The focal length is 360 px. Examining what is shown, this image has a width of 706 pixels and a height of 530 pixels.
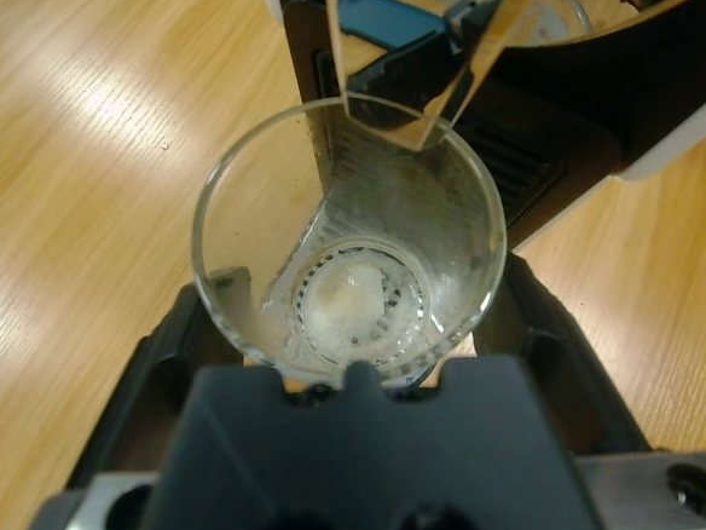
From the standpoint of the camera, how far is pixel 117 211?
0.20 m

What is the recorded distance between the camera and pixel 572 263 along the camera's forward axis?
19.7 centimetres

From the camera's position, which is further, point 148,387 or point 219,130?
point 219,130

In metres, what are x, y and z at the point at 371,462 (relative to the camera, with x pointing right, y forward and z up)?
(0.002, 0.043, -0.025)

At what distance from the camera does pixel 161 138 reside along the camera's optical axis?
22.0 cm

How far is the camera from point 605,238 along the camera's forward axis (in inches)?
7.92

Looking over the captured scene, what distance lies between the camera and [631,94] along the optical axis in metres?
0.07

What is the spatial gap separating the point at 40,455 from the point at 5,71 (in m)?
0.24

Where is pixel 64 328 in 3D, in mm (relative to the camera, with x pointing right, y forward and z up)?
(-149, 184, -33)

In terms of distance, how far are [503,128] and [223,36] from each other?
0.760ft

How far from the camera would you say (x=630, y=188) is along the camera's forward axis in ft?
0.69

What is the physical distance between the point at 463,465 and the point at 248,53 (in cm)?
26.7

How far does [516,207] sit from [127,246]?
0.639 ft

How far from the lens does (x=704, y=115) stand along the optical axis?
6.3 cm

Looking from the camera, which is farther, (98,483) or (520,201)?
(520,201)

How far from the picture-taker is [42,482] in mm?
161

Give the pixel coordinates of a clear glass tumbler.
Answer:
(349, 247)

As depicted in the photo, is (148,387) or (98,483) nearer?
(98,483)
